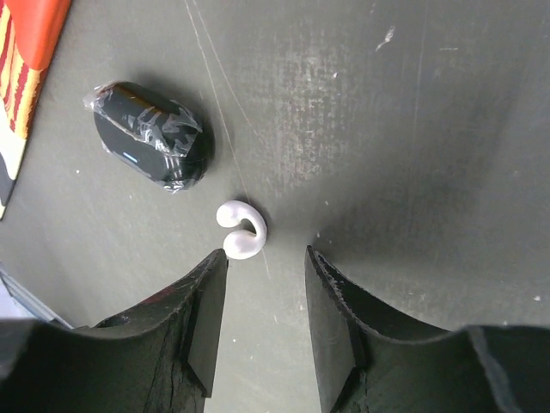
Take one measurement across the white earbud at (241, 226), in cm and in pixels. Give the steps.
Real size ≈ 2.7 cm
Endpoints: (236, 201), (249, 257)
Size in pixels = sqrt((249 - 236)^2 + (257 - 201)^2) = 57 px
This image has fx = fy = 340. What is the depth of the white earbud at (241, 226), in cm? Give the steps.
Distance = focal length * real size / size in pixels = 340 * 2.7 / 57 = 16.1 cm
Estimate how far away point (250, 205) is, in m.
0.160
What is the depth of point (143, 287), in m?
0.277
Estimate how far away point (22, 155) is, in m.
0.299
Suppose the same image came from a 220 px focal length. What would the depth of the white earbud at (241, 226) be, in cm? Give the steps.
Distance = focal length * real size / size in pixels = 220 * 2.7 / 57 = 10.4 cm
